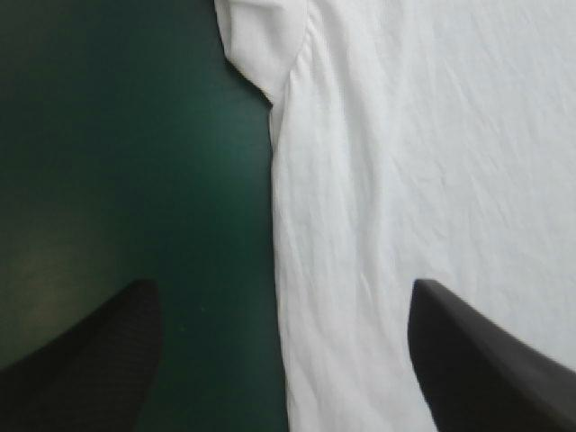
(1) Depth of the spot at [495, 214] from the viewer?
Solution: 22.5 centimeters
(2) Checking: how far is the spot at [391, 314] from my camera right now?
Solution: 21.2 centimeters
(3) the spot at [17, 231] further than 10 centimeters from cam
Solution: Yes
